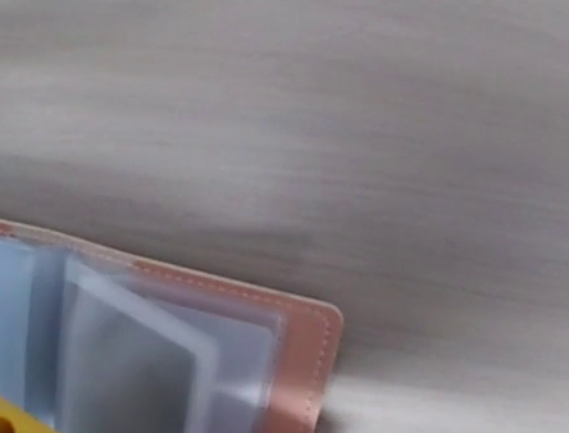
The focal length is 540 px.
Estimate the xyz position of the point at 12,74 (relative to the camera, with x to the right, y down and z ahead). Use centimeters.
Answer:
(-8.3, -4.5, 14.6)

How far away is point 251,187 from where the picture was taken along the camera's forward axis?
14.2 cm

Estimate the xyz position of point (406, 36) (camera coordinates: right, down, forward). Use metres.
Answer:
(0.032, -0.047, 0.132)

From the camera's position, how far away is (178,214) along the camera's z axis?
0.475 feet

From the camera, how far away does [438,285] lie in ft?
0.455

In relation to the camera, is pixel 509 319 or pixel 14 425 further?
pixel 509 319

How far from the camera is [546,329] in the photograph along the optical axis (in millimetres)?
136

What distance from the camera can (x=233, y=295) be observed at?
0.142m

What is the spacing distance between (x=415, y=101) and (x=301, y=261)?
0.052 metres

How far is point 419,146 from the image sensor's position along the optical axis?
13.5 cm

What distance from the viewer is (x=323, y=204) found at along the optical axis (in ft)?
0.460

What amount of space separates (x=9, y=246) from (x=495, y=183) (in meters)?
0.138

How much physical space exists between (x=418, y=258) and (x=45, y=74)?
0.119 metres

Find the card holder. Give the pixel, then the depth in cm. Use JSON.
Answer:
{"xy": [313, 350], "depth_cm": 14.1}

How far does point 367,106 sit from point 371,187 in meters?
0.021

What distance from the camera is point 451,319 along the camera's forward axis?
13.9 cm

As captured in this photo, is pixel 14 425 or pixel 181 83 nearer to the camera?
pixel 14 425
